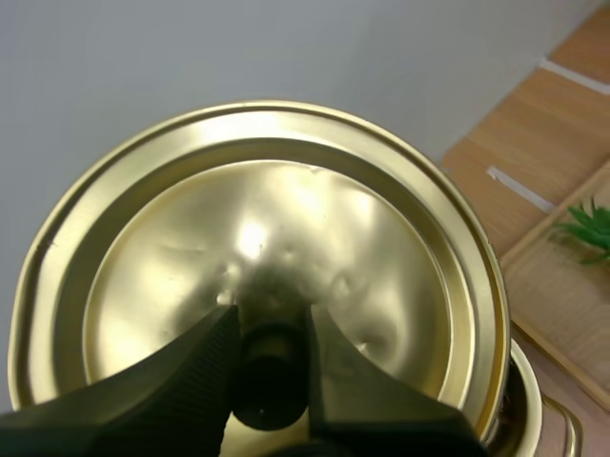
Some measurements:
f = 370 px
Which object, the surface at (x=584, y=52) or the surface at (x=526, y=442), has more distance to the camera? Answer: The surface at (x=584, y=52).
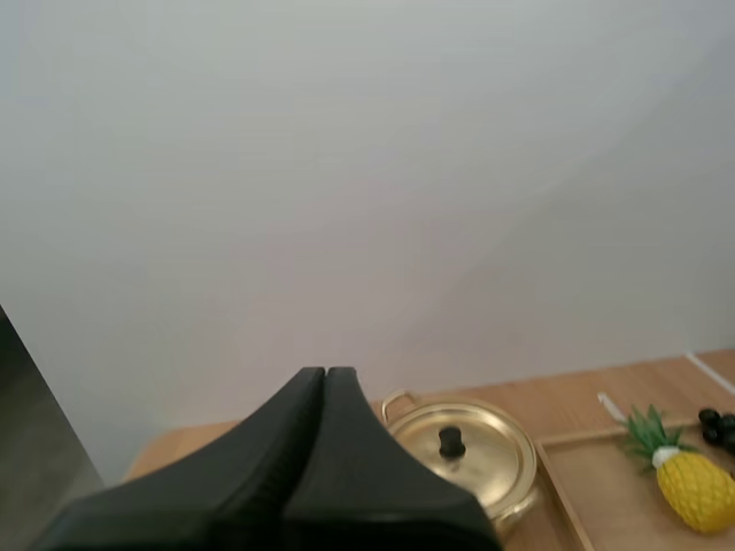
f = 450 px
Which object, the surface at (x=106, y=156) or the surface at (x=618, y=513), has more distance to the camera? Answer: The surface at (x=106, y=156).
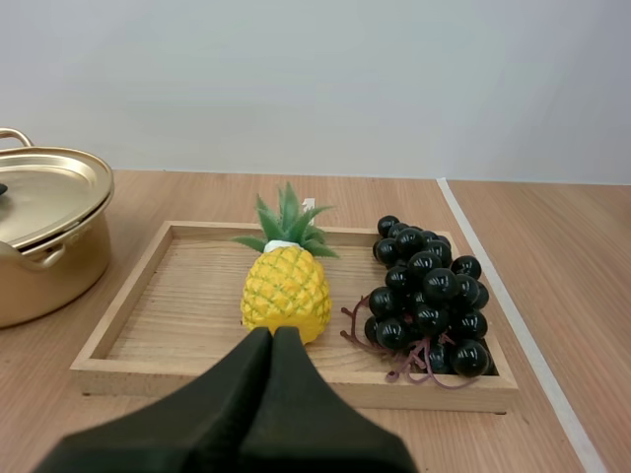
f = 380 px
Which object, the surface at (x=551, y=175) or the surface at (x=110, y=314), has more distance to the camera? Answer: The surface at (x=551, y=175).
